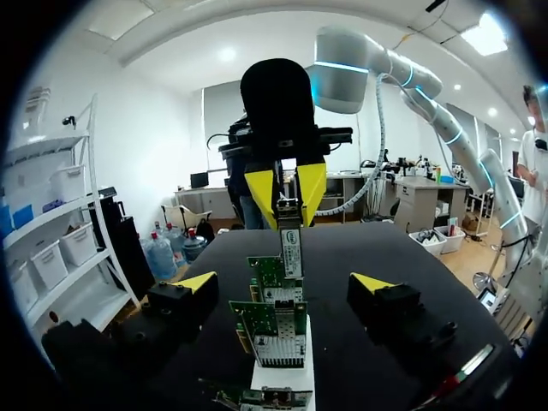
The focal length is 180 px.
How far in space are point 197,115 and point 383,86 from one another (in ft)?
11.32

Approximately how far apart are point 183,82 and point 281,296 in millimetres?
3360

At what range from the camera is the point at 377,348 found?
17.9 centimetres

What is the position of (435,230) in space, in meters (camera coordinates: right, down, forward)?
(1.754, 0.245, 1.506)

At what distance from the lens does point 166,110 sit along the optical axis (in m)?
2.08

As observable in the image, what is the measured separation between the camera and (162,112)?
6.561ft

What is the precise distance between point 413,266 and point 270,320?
1.327ft

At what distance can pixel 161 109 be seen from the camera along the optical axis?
1961 mm

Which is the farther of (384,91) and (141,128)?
(384,91)

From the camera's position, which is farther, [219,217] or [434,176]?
[219,217]

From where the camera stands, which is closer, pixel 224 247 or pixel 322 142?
pixel 322 142

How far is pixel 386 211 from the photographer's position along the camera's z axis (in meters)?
2.10

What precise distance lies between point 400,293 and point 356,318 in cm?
24.9

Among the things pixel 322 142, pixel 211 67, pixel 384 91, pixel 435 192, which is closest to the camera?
pixel 322 142

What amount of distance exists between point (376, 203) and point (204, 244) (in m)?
2.21

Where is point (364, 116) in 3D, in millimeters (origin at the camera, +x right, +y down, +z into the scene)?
(1416, -1619, 2590)

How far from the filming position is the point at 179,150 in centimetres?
258.0

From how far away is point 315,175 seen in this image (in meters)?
0.15

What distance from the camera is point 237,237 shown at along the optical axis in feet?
2.06

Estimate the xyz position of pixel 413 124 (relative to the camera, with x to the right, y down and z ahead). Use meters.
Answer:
(2.377, -1.545, 2.370)

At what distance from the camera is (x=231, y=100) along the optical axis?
269.1 cm

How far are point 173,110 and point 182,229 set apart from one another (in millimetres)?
2030

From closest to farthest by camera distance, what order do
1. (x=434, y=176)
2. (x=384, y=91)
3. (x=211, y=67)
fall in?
(x=211, y=67) → (x=434, y=176) → (x=384, y=91)
